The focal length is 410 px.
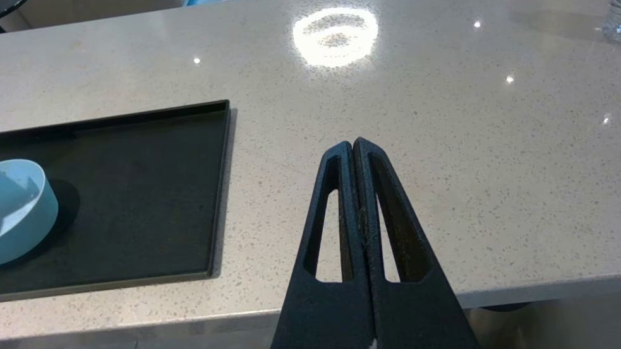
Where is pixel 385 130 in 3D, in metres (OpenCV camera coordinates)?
(0.087, -0.050, 0.463)

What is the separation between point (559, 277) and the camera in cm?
32.9

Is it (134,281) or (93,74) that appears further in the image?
(93,74)

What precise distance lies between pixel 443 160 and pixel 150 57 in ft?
1.579

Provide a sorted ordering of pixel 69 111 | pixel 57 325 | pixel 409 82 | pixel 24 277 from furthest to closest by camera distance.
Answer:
1. pixel 69 111
2. pixel 409 82
3. pixel 24 277
4. pixel 57 325

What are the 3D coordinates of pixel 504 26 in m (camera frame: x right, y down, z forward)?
(0.278, -0.211, 0.565)

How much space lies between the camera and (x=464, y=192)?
39.5 centimetres

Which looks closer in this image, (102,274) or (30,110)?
(102,274)

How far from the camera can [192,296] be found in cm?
36.2

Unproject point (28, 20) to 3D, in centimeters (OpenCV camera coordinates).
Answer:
(-146.6, -80.2, 211.0)

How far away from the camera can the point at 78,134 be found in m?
0.528

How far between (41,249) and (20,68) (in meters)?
0.410

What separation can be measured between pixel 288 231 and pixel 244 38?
37.4cm

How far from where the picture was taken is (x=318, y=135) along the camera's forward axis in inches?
18.62

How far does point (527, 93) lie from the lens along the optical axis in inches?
18.62

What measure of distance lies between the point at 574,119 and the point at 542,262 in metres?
0.194

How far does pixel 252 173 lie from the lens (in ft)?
1.473

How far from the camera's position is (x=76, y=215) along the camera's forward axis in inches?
17.32

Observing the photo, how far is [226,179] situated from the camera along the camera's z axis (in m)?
0.449

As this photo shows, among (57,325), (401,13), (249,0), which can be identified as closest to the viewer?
(57,325)

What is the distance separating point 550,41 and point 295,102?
35.2 cm

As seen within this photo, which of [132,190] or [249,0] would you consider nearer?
[132,190]

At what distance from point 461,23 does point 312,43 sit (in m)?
0.222
